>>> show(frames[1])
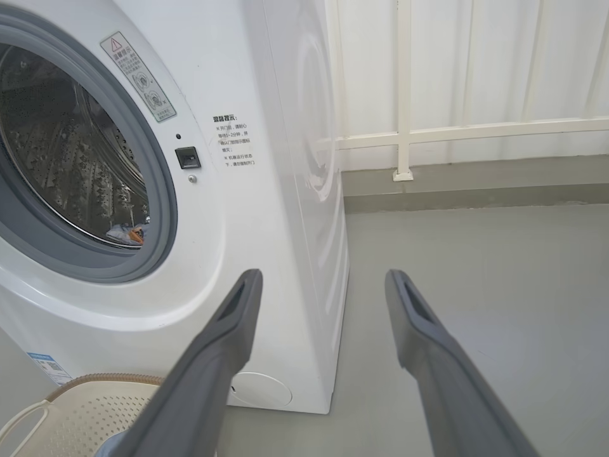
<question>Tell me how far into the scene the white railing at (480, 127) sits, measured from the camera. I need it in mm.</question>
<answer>About 990 mm</answer>
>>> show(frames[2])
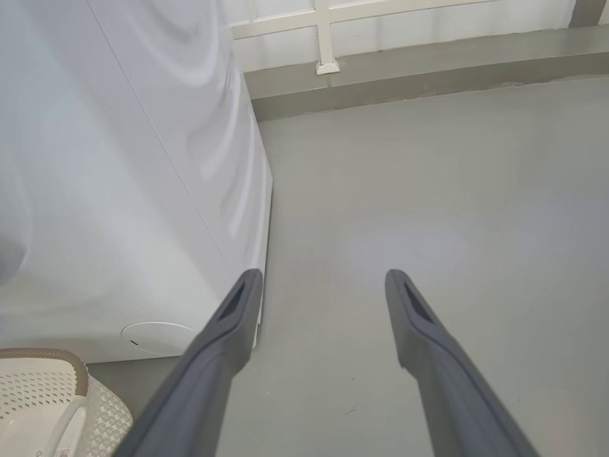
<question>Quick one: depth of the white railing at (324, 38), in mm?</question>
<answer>About 867 mm</answer>
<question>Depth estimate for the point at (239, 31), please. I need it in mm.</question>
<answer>About 838 mm</answer>
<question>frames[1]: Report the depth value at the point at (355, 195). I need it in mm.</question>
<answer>About 1067 mm</answer>
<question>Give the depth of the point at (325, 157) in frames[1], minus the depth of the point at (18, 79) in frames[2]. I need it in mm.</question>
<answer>343 mm</answer>
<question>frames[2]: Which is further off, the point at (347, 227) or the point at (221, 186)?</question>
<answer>The point at (347, 227)</answer>
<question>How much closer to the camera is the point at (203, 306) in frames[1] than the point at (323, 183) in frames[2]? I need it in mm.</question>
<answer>313 mm</answer>
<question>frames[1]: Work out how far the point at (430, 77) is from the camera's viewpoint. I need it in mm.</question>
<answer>About 974 mm</answer>
